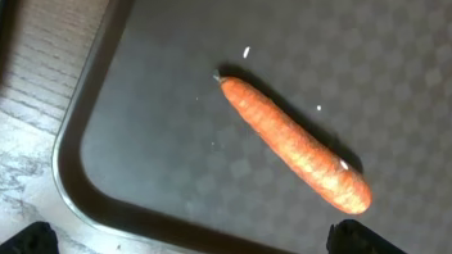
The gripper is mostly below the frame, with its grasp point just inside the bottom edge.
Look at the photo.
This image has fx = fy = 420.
- how far is the black tray at x=402, y=3 in front of gripper along the direction its pointing
Report lengths in millimetres. Leave out the unit.
= 201
- Are my fingertips within 390 mm of the small orange carrot? Return a boolean.
= True
- Is the black tray at x=402, y=3 left or right of the robot hand?
= right
